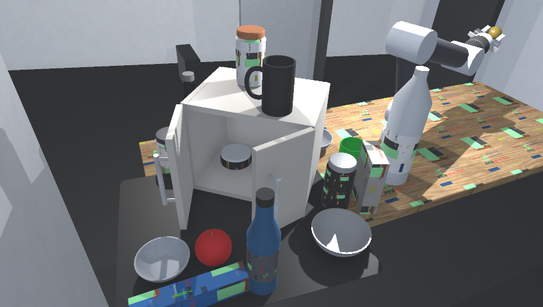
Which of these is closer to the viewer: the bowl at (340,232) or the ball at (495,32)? The bowl
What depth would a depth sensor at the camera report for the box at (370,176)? 30.5 inches
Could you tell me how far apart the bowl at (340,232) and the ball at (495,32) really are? 36.2 inches
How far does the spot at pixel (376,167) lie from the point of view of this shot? 29.9 inches
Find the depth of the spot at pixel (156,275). 26.8 inches
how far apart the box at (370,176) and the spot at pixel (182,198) 16.1 inches
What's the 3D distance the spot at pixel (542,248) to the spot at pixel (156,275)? 82.4 inches
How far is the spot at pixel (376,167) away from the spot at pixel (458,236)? 58.8 inches
